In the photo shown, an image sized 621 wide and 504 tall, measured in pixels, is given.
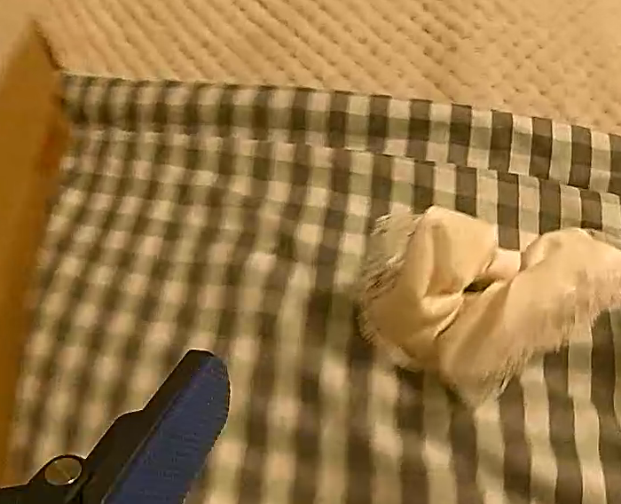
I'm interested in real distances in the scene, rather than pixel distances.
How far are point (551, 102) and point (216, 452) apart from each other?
21.0 centimetres

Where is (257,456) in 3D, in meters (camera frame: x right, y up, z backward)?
(-0.020, -0.069, -0.178)

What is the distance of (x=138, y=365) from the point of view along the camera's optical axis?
202 mm

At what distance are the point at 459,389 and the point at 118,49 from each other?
0.257 m

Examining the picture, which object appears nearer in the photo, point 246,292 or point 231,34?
point 246,292

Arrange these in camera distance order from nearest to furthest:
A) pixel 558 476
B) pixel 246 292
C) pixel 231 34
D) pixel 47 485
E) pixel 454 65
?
pixel 47 485 < pixel 558 476 < pixel 246 292 < pixel 454 65 < pixel 231 34

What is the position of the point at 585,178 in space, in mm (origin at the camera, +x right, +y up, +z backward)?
(118, 31, -214)

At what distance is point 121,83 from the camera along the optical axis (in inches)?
10.83

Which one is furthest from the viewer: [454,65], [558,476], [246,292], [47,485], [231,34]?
[231,34]

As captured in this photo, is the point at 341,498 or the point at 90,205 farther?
the point at 90,205

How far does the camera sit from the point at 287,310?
8.10 inches

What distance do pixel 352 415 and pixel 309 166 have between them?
0.111 m

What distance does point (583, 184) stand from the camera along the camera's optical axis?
0.215 metres

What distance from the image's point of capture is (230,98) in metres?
0.255

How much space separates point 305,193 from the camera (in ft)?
0.773

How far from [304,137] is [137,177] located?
0.085m

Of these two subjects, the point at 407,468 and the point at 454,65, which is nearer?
the point at 407,468

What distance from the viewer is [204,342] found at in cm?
20.4

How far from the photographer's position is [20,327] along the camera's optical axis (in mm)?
209

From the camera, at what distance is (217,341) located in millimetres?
204

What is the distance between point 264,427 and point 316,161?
11.6cm

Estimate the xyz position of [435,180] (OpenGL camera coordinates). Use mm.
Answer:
(52, 30, -226)

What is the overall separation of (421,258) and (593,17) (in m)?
0.191
